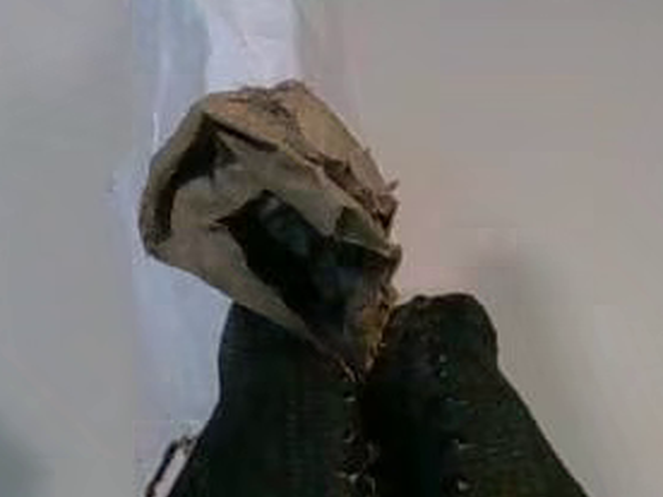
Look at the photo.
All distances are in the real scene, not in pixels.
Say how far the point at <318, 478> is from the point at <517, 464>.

0.6 in

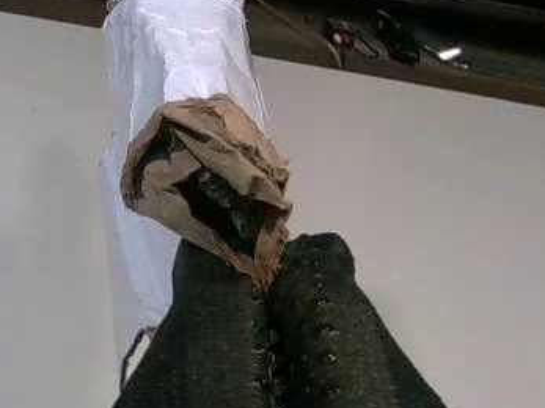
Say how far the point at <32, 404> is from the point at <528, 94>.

32.7 in

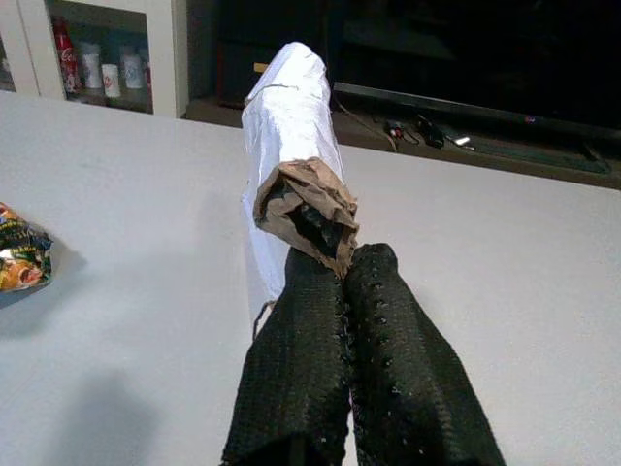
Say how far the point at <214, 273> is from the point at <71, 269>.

4.1 in

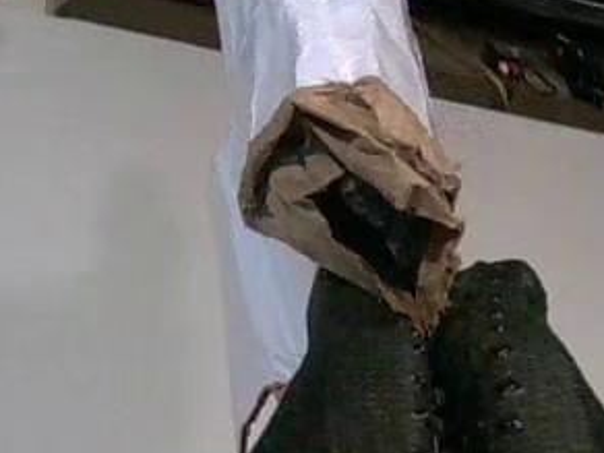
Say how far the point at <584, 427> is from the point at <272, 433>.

1.0 in

